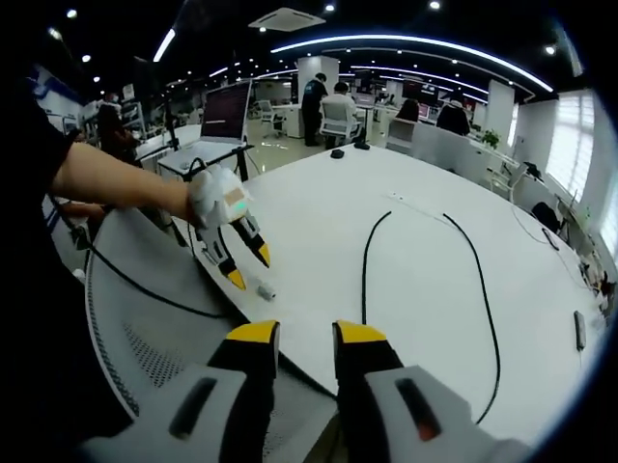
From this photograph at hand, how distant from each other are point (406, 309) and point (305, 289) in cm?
19.6

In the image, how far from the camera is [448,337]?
0.27 meters

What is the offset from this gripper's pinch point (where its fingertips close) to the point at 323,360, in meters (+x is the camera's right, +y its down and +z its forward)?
(0.018, 0.131, 0.144)

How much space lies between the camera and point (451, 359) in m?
0.24

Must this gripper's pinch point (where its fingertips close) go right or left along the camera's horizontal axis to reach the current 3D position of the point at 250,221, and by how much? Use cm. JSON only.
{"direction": "left", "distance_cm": 9.7}

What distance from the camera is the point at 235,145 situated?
0.66 metres

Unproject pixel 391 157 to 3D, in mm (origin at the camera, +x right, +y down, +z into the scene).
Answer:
(448, -415, 987)

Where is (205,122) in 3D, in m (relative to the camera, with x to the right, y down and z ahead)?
(-0.481, -0.523, 0.757)

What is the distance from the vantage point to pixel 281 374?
0.25 meters

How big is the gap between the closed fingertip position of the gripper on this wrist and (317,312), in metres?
0.23

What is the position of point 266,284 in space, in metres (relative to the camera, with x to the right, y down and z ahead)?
(-0.081, 0.096, 0.381)

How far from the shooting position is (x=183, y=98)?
11.866ft

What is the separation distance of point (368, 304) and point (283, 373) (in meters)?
0.19

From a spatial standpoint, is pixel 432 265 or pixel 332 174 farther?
pixel 332 174

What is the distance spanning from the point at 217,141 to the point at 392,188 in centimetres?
72.0

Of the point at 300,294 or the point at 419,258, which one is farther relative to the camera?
the point at 419,258

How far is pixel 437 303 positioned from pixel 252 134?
5.09 m

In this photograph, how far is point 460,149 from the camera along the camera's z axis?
39.63 inches

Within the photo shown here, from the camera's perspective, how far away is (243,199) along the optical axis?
0.888 feet

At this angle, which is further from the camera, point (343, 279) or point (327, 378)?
point (343, 279)

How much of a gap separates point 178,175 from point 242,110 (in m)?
0.31

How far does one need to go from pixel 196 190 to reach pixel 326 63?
575.1cm

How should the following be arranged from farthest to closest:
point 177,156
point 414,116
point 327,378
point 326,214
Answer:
point 414,116, point 177,156, point 326,214, point 327,378

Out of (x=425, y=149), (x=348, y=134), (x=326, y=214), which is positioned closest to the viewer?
(x=326, y=214)

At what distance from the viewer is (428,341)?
10.82 inches

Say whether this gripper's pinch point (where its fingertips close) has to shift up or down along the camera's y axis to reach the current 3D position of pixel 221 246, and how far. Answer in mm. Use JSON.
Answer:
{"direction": "up", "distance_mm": 44}

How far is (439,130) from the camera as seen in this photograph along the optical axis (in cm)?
105.8
